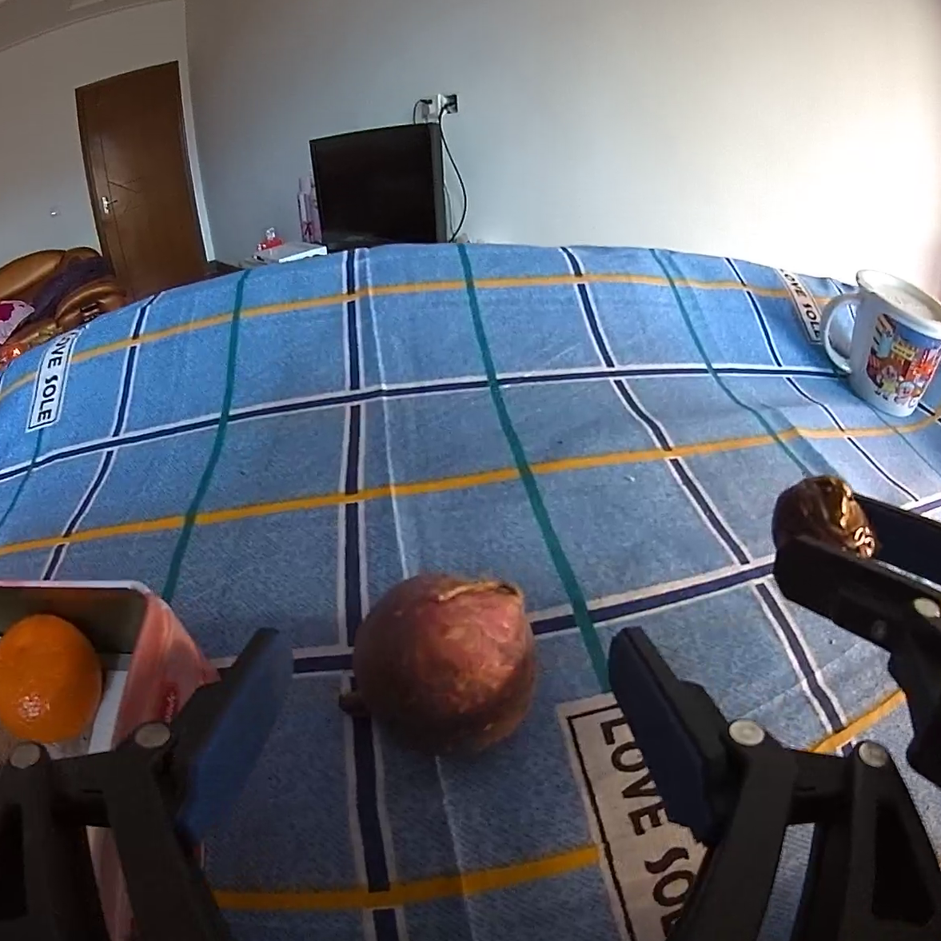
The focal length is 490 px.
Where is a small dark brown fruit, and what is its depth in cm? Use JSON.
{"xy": [443, 656], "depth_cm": 10.6}
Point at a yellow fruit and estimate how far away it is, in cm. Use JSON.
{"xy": [43, 671], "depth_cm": 10.8}
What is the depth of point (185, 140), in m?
2.73
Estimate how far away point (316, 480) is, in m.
0.22
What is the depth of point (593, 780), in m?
0.12
